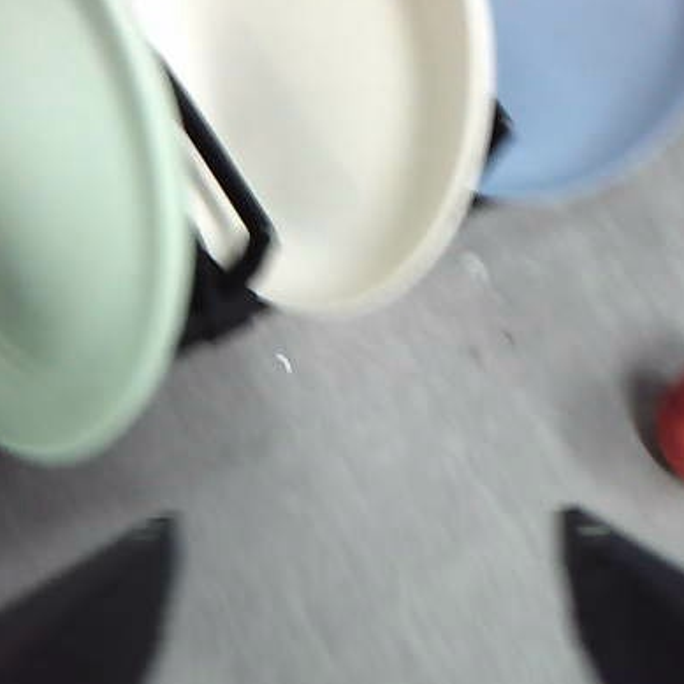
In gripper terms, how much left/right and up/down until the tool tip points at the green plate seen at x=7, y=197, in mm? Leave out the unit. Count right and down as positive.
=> [-132, -29]
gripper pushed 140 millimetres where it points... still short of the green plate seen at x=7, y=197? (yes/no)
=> Yes.
